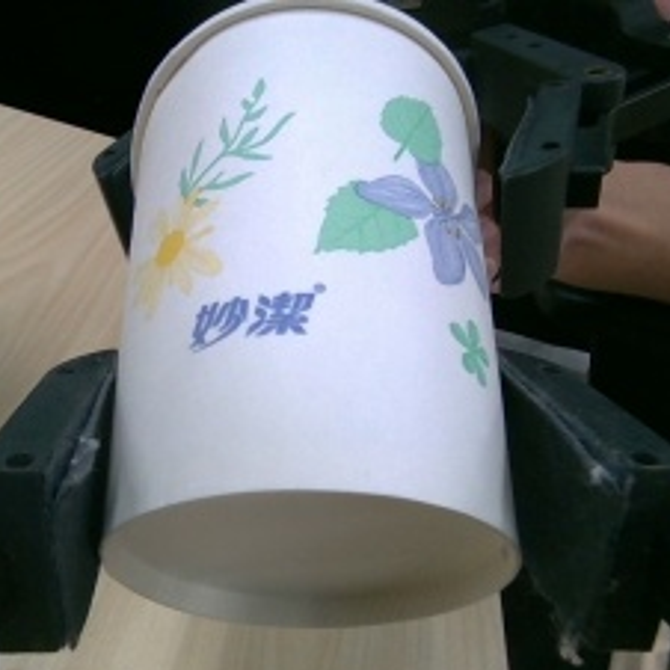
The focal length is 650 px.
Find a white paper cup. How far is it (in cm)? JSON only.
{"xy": [312, 481], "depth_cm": 5.9}
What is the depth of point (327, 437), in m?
0.061
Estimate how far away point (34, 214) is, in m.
0.384
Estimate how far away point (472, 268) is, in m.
0.080
